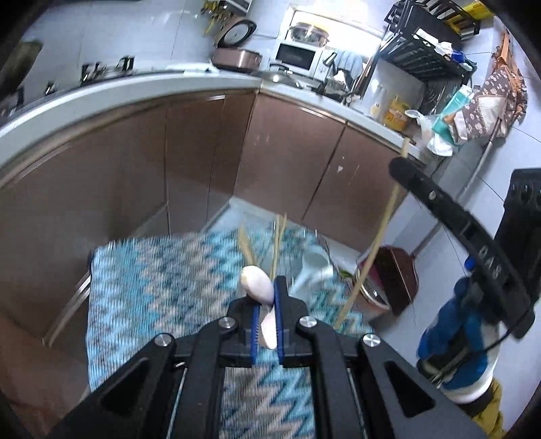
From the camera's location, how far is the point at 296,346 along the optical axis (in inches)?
2.75

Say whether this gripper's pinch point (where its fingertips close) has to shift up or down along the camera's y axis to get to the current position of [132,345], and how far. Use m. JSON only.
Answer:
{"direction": "down", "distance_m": 0.175}

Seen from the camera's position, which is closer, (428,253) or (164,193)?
(164,193)

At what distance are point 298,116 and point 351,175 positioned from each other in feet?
1.301

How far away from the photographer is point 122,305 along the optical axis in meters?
0.310

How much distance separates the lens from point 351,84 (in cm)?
102.6

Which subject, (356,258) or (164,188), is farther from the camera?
(356,258)

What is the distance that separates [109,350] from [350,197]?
1148 mm

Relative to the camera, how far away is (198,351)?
0.212 ft

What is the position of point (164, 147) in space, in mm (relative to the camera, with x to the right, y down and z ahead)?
(-277, -214, 479)

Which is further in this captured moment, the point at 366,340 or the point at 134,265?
the point at 134,265

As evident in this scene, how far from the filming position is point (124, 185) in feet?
1.294

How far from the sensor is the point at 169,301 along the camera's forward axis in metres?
0.352

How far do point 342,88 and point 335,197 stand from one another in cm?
76.9

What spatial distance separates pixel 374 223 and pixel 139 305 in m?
1.161

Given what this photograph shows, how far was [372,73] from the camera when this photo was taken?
0.972 metres

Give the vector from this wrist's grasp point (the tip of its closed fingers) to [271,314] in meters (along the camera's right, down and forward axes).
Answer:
(0.002, 0.014, -0.022)

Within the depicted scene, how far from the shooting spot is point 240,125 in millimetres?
882

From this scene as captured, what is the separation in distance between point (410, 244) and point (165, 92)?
105.8cm

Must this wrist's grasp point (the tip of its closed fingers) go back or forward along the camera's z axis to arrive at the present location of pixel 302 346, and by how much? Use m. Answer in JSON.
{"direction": "back", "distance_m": 0.061}

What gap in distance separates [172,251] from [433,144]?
948mm

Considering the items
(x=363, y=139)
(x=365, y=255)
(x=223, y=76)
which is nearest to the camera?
(x=223, y=76)

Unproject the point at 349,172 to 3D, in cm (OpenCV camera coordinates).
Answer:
(41.1, -27.6, 96.3)

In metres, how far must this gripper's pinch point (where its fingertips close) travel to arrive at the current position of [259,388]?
0.285

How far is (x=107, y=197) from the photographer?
0.351m

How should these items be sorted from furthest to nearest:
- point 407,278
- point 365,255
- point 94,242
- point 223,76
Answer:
point 365,255
point 407,278
point 223,76
point 94,242

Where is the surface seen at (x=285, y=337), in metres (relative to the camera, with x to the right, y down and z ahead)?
(0.007, 0.044, 0.074)
